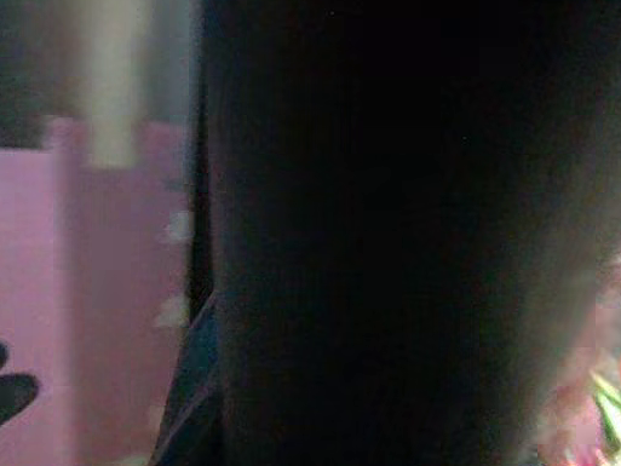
Less than 3 inches from the camera: is that where pixel 562,36 is? Answer: Yes
How far back from the lens is pixel 65,292? Reply in plain English. Answer: Roughly 19.1 inches.
I want to know how far pixel 113,207 is from the camera. Reply in plain English. Answer: The depth is 19.1 inches.
Who is nearer to the camera, pixel 59,128 or pixel 397,139? Reply in plain English. Answer: Pixel 397,139 is closer to the camera.
Pixel 127,133: more than 40 inches from the lens or not? Answer: No
